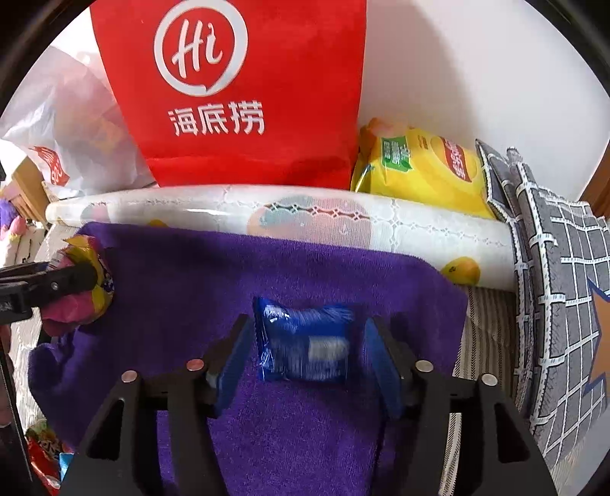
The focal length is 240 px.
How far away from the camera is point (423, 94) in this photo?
0.195m

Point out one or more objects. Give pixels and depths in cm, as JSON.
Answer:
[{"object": "yellow chip bag", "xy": [419, 168], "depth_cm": 17.9}, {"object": "blurred blue packet", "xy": [309, 343], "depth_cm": 12.8}]

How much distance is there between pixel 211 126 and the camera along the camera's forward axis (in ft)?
0.506

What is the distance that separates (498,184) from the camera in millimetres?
175

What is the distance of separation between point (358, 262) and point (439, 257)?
60 millimetres

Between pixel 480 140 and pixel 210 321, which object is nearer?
pixel 210 321

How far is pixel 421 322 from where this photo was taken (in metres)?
0.125

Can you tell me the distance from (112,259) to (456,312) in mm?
289

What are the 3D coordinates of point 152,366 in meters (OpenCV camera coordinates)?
(-0.117, 0.079, 0.132)

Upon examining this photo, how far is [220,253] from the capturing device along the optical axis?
15.7 cm

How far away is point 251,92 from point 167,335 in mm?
183

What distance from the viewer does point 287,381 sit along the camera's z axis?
13.0cm

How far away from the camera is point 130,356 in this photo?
0.436ft

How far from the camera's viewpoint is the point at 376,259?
142 millimetres

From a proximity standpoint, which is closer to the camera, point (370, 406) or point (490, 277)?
point (370, 406)

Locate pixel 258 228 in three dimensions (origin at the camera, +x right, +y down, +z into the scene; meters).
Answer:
(-0.034, -0.021, 0.153)

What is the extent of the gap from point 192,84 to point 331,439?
10.12 inches
